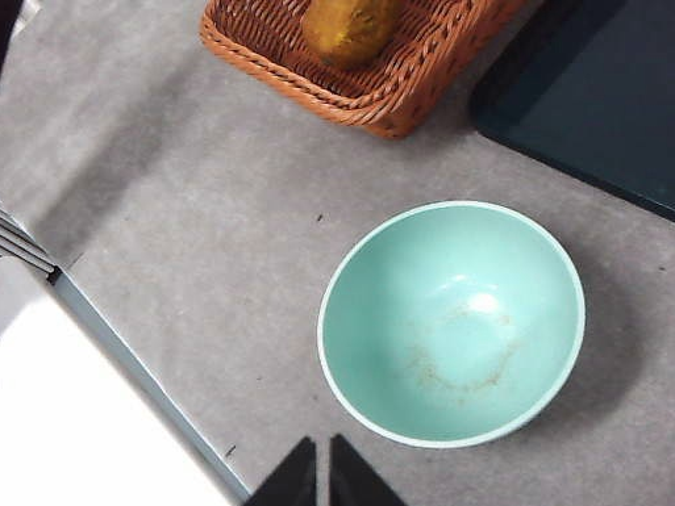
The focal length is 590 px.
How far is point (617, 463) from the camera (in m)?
0.266
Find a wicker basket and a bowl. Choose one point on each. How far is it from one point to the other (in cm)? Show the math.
Wicker basket: pixel (386, 97), depth: about 32.4 cm
Bowl: pixel (450, 321), depth: about 32.2 cm
Offset across the image: about 12.7 cm
Depth offset = 32.4 - 32.2 = 0.2 cm
Total distance = sqrt(offset across the image^2 + depth offset^2) = sqrt(12.7^2 + 0.2^2) = 12.7 cm
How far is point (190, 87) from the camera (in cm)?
49.4
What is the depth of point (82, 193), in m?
0.498
